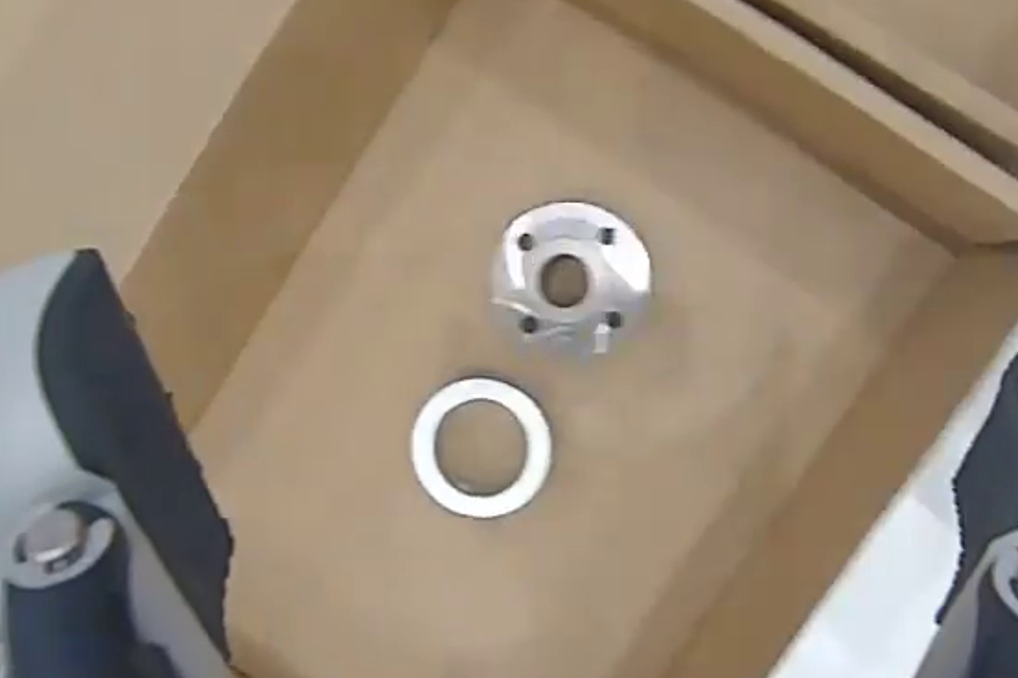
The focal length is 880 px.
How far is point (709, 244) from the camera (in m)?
0.314
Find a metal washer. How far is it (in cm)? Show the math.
Pixel: (464, 393)
Endpoints: (411, 448), (553, 448)
Apparent span = 553 − 411 = 142 px
True span ≈ 5.1 cm
Depth = focal length × true span / apparent span = 880 × 5.1 / 142 = 31.6 cm
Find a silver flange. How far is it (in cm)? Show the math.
Pixel: (569, 264)
Endpoints: (494, 262), (650, 288)
Apparent span = √((650 − 494)² + (288 − 262)²) = 158 px
True span ≈ 5.6 cm
Depth = focal length × true span / apparent span = 880 × 5.6 / 158 = 31.2 cm
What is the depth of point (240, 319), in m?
0.327
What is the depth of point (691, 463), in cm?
31.7
